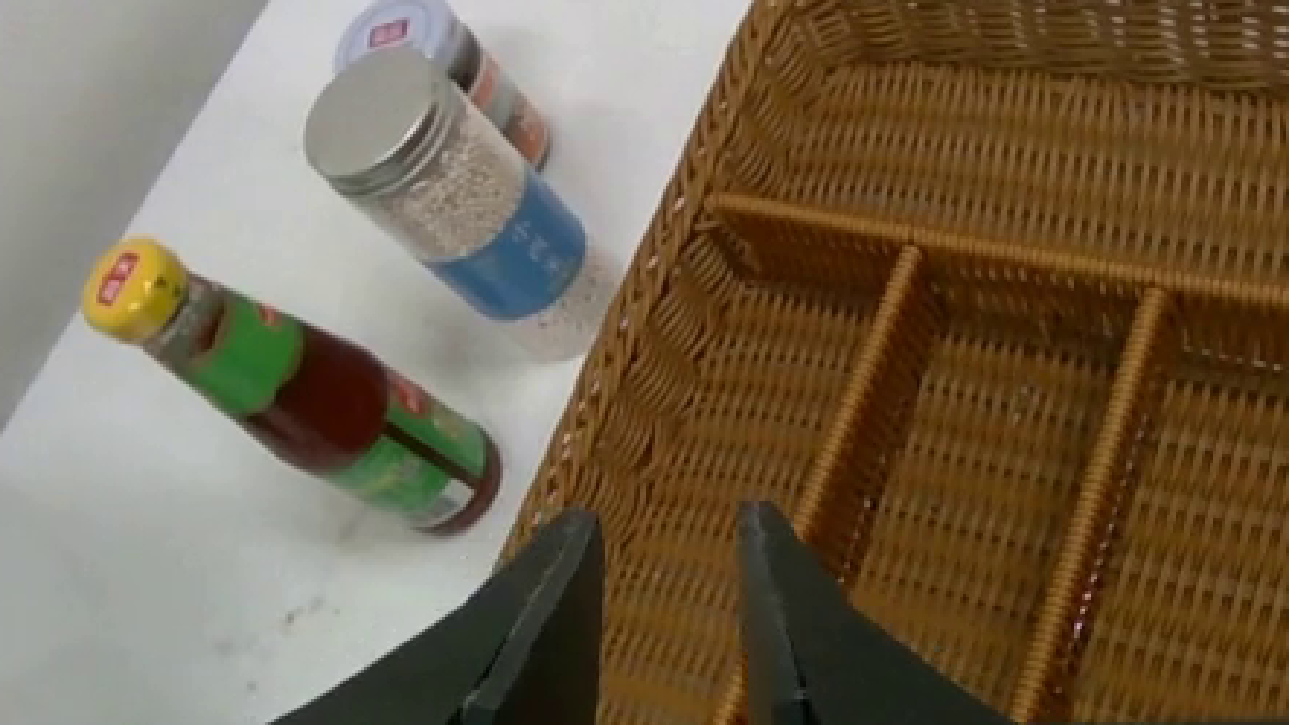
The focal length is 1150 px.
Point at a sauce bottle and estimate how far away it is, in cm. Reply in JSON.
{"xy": [304, 388], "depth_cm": 40.6}
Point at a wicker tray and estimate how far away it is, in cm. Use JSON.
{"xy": [1112, 283], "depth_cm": 36.8}
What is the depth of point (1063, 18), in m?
0.44
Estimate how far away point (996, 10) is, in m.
0.45
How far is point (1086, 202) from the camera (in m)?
0.44
